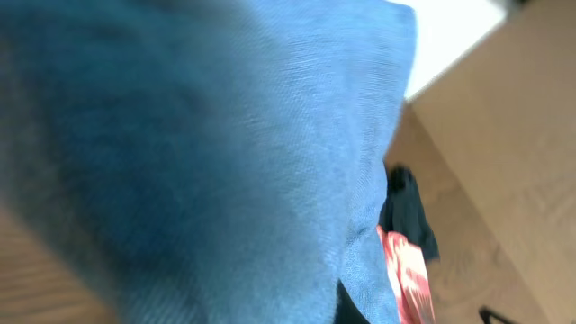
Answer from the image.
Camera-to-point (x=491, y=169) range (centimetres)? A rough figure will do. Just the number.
85
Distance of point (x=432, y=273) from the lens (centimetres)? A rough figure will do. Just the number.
63
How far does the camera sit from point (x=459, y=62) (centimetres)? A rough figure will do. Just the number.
89
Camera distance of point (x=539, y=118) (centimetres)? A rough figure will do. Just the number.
75
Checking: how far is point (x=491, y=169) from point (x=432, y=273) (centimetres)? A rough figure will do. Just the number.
42
